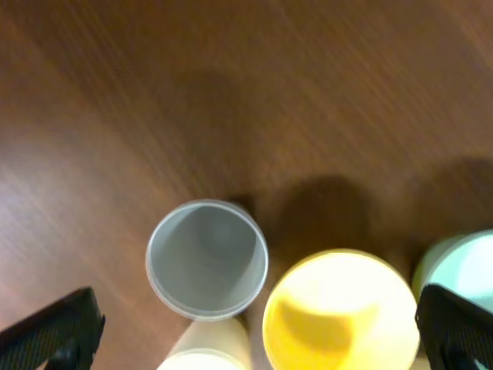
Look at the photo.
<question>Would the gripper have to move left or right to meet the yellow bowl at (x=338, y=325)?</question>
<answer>Pretty sure it's right.</answer>
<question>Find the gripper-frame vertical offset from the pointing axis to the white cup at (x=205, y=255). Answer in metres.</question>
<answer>You'd move 0.116 meters down.</answer>
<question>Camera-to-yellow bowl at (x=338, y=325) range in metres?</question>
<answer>0.302 meters, roughly.</answer>
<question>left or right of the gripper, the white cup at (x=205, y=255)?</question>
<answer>The answer is left.</answer>
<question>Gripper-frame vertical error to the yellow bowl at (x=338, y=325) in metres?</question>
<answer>Roughly 0.175 meters down.</answer>
